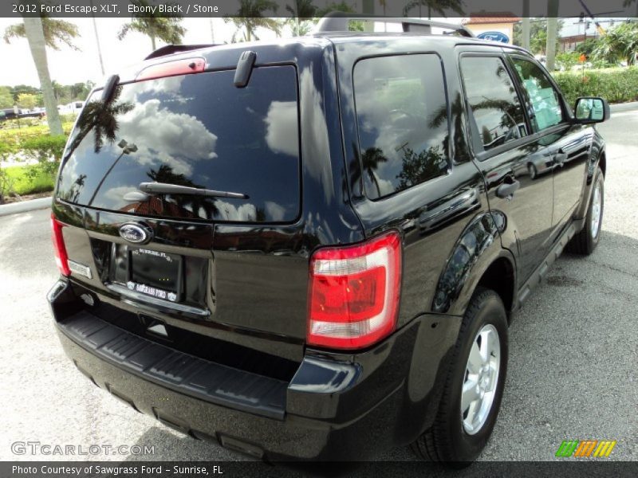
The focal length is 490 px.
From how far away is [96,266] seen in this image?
2191mm

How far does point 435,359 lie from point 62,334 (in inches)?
67.6

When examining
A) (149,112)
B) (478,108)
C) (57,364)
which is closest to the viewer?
(149,112)

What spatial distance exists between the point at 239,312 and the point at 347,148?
690 mm

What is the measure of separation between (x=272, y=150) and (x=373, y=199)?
0.38 meters

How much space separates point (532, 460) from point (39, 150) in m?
9.66

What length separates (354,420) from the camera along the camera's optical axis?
1617 mm

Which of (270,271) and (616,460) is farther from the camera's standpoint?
(616,460)

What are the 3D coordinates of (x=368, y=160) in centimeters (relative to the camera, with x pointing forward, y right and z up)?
(170, 17, 27)

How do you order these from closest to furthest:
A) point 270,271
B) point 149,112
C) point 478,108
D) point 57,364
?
point 270,271 < point 149,112 < point 478,108 < point 57,364

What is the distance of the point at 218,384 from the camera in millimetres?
1791

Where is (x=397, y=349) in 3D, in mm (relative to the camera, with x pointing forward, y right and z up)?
(1712, 272, -382)

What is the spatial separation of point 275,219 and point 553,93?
3100 millimetres

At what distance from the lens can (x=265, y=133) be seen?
5.60 ft

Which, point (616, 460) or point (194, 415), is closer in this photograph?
point (194, 415)

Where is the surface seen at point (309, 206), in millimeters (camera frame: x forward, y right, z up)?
(1589, -32, 104)

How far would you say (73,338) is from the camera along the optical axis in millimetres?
2256

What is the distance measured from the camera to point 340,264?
5.16 feet

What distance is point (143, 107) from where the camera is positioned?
6.75ft

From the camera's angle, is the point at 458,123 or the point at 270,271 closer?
the point at 270,271

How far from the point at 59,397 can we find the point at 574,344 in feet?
10.7

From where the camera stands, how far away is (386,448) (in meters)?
1.79

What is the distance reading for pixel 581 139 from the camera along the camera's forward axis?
12.9ft
